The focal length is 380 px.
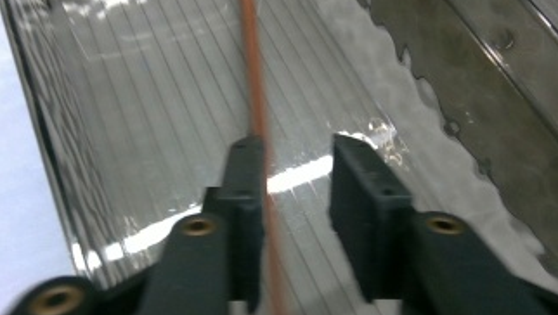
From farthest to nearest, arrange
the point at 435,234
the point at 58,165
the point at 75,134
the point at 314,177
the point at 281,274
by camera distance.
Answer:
the point at 314,177
the point at 281,274
the point at 75,134
the point at 58,165
the point at 435,234

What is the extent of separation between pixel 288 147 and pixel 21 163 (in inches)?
4.97

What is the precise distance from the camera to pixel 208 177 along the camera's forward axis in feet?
0.598

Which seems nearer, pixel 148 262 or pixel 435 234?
pixel 435 234

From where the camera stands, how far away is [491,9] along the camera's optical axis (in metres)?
0.170

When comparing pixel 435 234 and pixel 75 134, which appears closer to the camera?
pixel 435 234

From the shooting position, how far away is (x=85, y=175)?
0.444 feet

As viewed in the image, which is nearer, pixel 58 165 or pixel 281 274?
pixel 58 165

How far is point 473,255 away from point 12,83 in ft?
0.693

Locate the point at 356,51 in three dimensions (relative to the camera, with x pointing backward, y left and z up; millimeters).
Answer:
(-212, -44, 61)

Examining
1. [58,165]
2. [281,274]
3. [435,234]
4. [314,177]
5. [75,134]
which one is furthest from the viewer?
[314,177]

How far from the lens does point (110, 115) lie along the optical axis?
185 mm

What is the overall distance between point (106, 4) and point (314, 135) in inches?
5.61

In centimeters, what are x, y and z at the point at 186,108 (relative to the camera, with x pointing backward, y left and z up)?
(-19.4, 4.9, 2.6)

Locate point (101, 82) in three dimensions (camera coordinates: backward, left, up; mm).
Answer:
(-192, 93, 39)

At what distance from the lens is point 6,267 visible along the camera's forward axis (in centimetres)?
15.2

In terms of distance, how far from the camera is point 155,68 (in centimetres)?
20.0

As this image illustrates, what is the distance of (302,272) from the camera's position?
0.172 metres

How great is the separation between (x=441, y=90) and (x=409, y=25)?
3.3 cm

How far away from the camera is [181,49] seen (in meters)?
0.208

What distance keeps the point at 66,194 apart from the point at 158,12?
0.498 ft

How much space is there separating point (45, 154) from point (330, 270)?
0.125 m

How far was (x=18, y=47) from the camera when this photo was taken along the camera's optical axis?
109mm
